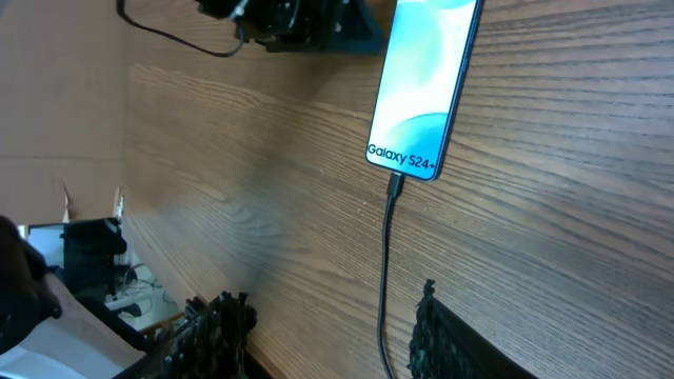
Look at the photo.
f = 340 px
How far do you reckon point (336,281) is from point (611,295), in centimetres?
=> I'd say 23.6 cm.
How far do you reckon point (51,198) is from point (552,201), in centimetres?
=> I'd say 90.5 cm.
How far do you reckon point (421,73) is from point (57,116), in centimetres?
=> I'd say 75.8 cm.
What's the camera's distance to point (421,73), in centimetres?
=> I'd say 28.4 cm.
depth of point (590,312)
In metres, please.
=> Maybe 0.222 m.
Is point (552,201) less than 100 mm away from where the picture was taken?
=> Nope.
